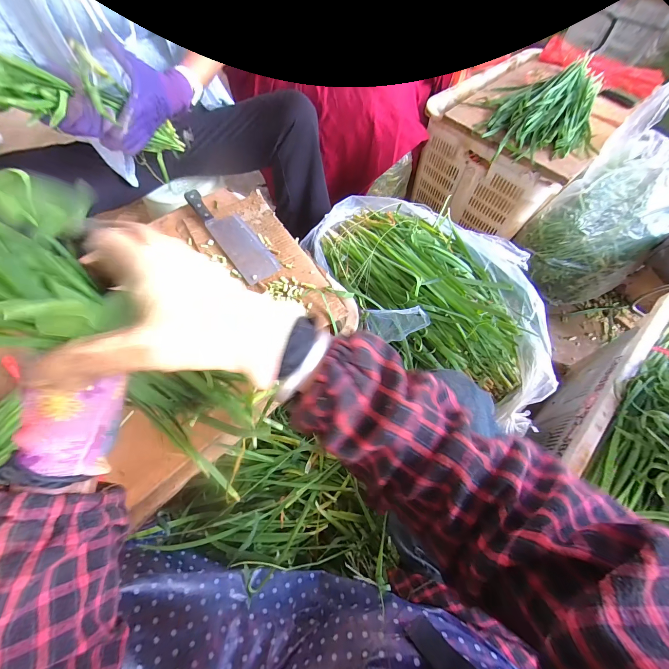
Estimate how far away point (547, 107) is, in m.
0.735
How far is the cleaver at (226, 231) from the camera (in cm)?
58.6
